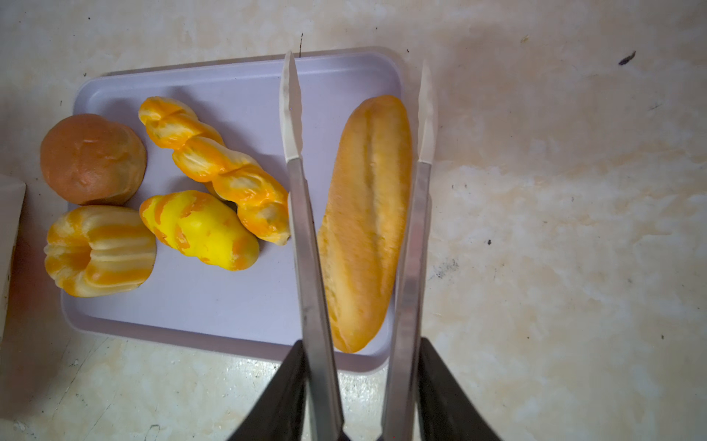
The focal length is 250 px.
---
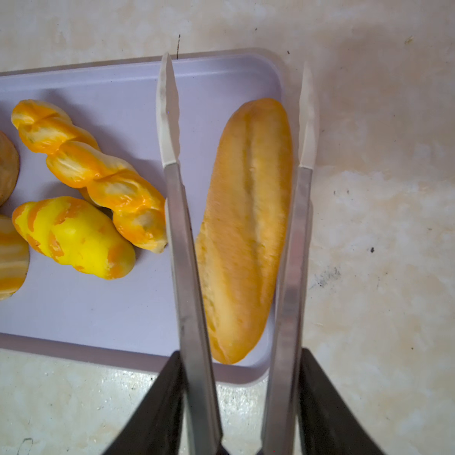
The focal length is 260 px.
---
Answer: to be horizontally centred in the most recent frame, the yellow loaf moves right.
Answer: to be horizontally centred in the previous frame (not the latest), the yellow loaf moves right.
